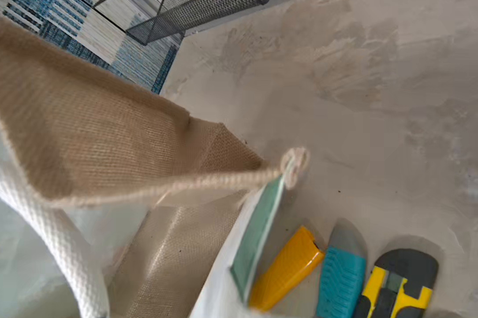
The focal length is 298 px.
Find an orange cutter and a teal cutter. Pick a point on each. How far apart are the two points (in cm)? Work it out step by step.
Orange cutter: pixel (285, 270), depth: about 29.2 cm
Teal cutter: pixel (341, 287), depth: about 24.8 cm
Difference in the image plane: about 3.5 cm
Depth difference = 29.2 - 24.8 = 4.4 cm
Distance = sqrt(difference in the image plane^2 + depth difference^2) = sqrt(3.5^2 + 4.4^2) = 5.6 cm
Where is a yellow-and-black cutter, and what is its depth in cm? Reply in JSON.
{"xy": [397, 296], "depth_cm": 21.7}
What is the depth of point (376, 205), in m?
0.27
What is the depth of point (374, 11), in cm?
34.5
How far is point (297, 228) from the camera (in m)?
0.31
